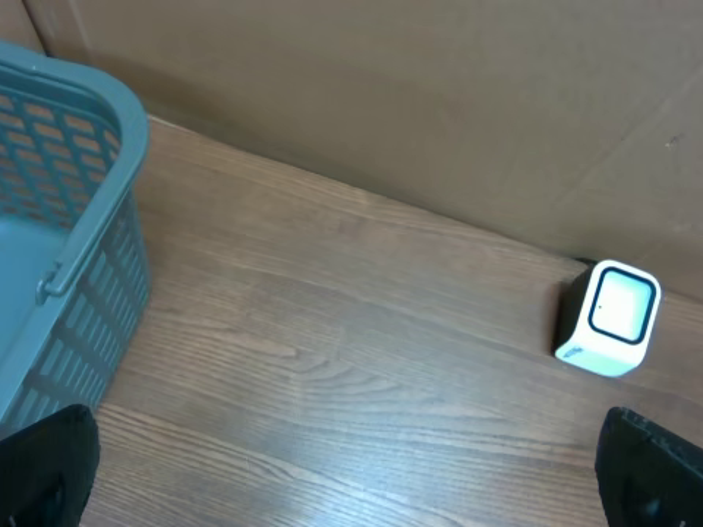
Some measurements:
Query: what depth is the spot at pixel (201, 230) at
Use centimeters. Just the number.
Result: 62
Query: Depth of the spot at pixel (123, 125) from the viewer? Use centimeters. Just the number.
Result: 34
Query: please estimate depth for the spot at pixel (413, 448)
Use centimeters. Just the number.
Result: 55
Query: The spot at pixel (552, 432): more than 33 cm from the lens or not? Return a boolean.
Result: true
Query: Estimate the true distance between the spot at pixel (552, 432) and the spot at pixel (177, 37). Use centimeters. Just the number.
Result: 67
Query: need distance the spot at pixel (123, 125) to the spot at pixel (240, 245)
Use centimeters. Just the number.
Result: 29
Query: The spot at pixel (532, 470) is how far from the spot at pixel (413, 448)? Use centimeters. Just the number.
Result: 14
